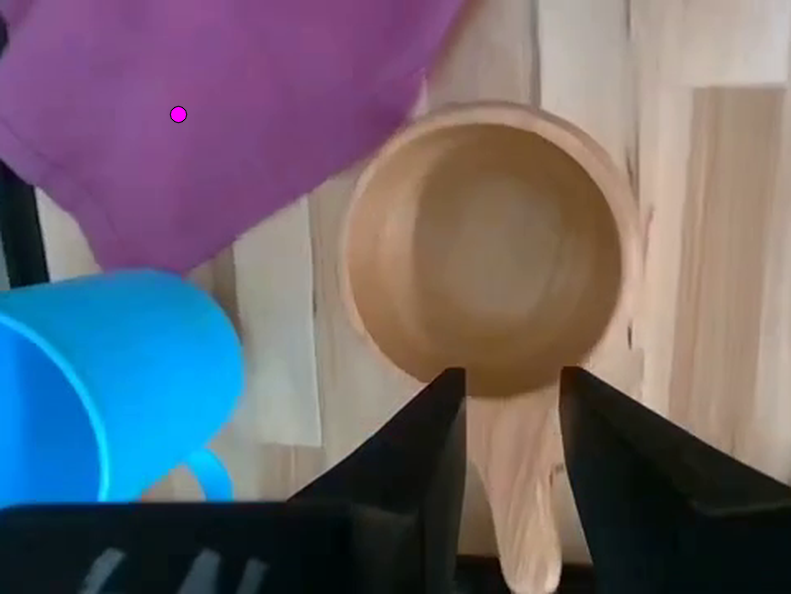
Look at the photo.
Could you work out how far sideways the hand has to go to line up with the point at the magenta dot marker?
left by 12.9 cm

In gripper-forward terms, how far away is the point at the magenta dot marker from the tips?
approximately 13.3 cm

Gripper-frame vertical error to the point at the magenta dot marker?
up by 4.9 cm

